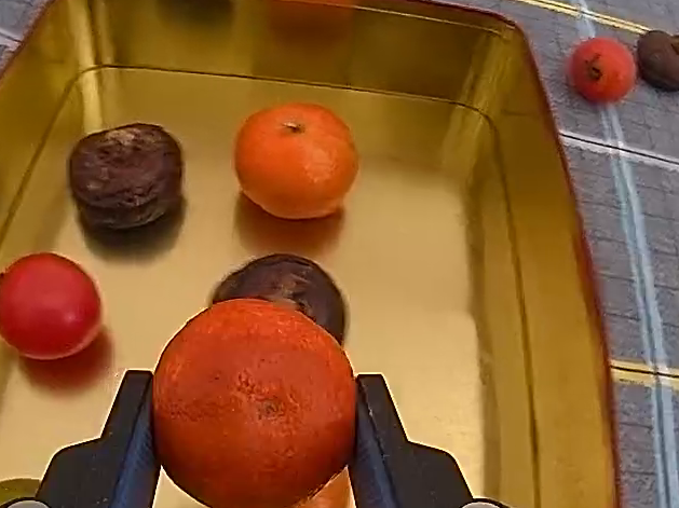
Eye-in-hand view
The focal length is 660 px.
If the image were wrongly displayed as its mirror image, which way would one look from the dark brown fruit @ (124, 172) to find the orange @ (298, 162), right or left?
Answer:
left
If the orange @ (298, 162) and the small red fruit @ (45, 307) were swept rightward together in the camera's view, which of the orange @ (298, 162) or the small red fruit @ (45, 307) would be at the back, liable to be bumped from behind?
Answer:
the small red fruit
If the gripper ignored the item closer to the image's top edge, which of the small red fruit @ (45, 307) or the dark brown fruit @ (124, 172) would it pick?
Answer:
the small red fruit
